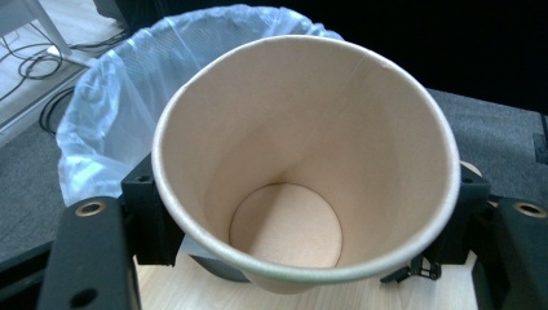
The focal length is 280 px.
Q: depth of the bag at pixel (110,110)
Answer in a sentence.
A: The range from the camera to the bag at pixel (110,110) is 23.9 cm.
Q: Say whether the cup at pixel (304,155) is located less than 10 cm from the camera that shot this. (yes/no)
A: No.
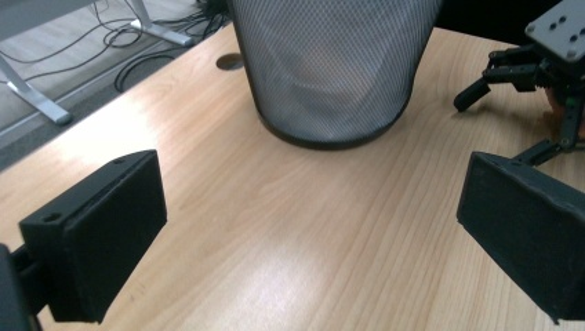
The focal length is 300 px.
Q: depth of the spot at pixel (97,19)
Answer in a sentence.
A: The range from the camera to the spot at pixel (97,19) is 204.2 cm.
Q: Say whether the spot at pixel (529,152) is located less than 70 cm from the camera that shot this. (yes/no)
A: Yes.
